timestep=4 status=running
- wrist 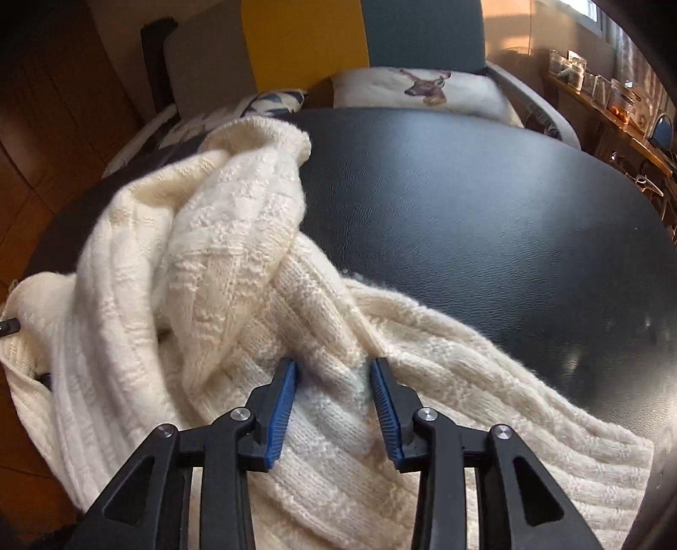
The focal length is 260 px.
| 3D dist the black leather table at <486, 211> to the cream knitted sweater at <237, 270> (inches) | 7.9 |
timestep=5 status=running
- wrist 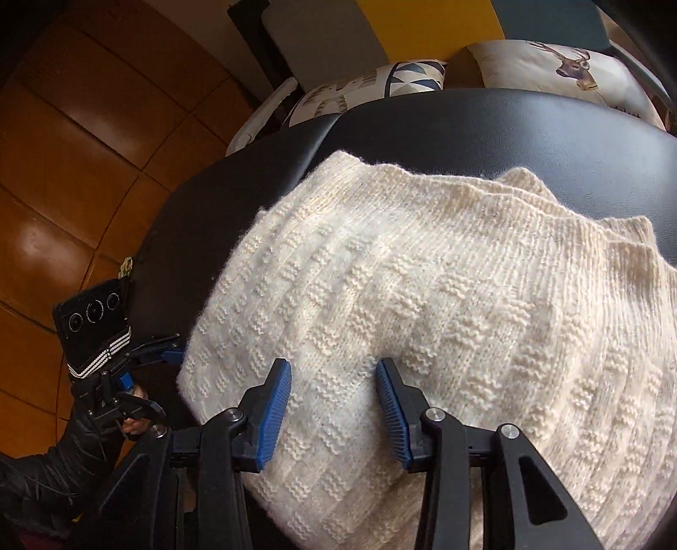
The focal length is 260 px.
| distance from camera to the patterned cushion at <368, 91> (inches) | 19.0 |
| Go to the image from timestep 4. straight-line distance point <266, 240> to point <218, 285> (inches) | 1.3 |
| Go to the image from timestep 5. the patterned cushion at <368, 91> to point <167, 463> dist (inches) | 27.9 |
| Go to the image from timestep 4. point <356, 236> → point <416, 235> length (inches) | 1.8 |
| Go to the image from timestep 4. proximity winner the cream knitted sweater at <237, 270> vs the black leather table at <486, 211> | cream knitted sweater |
